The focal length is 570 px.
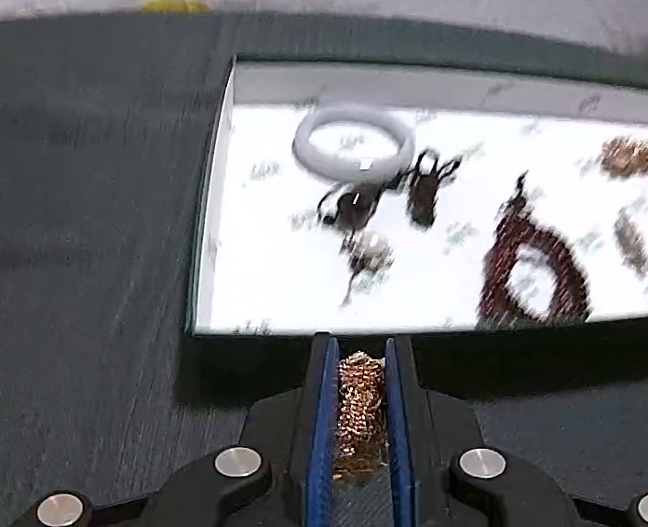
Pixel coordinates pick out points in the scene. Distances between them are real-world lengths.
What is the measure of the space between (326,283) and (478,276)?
0.072 meters

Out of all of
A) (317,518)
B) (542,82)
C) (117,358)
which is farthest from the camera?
(542,82)

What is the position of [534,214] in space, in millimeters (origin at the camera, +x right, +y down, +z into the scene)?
(114, -26, 297)

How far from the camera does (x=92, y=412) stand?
0.659ft

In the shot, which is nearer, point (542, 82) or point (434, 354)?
point (434, 354)

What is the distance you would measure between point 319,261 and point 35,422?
0.143 metres

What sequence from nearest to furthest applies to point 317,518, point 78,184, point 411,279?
1. point 317,518
2. point 411,279
3. point 78,184

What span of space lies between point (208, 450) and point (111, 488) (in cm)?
3.8

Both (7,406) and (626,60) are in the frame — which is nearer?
(7,406)

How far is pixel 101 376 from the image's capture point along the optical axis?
8.34 inches

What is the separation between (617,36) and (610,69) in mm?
80

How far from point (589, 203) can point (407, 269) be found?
0.424 feet

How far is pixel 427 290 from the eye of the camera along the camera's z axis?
0.836ft

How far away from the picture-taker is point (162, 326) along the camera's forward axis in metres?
0.232

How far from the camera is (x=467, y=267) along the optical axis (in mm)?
266

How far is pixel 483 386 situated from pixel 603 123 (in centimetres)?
25.8

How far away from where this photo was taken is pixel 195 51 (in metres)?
0.435

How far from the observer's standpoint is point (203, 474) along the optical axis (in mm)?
79

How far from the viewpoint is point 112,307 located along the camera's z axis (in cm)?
23.6

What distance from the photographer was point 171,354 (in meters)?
0.223

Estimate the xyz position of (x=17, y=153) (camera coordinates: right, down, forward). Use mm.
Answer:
(-184, -61, 303)

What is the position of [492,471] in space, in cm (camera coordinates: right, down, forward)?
(2.4, 3.1, 7.8)

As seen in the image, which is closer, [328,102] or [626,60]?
[328,102]
